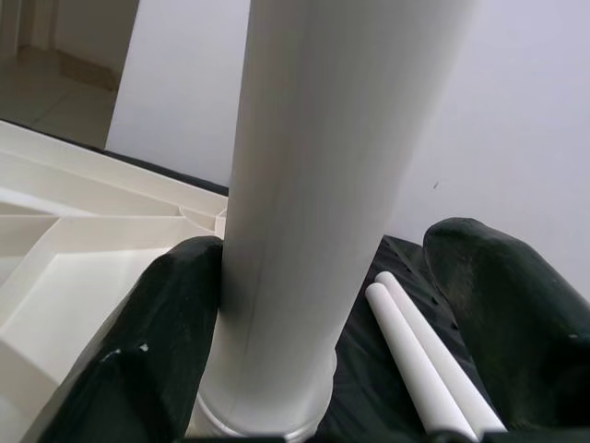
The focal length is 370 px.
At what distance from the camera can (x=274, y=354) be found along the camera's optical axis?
9.0 cm

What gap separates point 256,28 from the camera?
2.53 inches

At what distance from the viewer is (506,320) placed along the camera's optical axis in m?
0.069

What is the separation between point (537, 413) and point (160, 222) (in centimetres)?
27.3

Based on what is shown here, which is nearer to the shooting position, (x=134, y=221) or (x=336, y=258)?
(x=336, y=258)

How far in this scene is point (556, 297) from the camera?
0.203 feet

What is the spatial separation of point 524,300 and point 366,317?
286mm

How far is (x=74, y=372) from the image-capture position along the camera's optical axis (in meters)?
0.059

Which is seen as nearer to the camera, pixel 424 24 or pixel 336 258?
pixel 424 24

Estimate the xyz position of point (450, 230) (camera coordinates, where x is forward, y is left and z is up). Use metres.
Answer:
(0.090, -0.038, -0.003)

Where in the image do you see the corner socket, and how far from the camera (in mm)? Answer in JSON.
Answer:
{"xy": [268, 405], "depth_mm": 99}

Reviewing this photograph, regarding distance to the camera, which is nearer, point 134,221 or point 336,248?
point 336,248

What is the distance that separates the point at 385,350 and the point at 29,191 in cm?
30.5

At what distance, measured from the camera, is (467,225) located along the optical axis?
0.087 meters

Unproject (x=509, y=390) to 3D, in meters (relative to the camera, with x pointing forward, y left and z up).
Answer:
(0.069, -0.040, -0.033)

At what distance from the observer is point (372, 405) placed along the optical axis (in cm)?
24.9

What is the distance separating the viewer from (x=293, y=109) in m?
0.063
